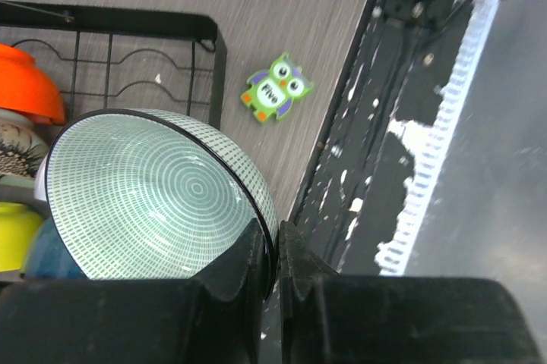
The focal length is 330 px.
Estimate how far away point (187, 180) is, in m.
0.173
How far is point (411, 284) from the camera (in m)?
0.034
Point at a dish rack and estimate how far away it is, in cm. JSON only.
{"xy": [124, 58], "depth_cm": 36.0}
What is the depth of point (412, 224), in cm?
35.5
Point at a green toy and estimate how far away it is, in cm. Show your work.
Location: (279, 83)
Endpoints: (253, 109), (299, 67)
Size in pixels = sqrt((299 - 253)**2 + (109 - 67)**2) = 62 px
Physical size ~ 6.6 cm
Depth = focal length * physical size / size in pixels = 330 * 6.6 / 62 = 35.1 cm
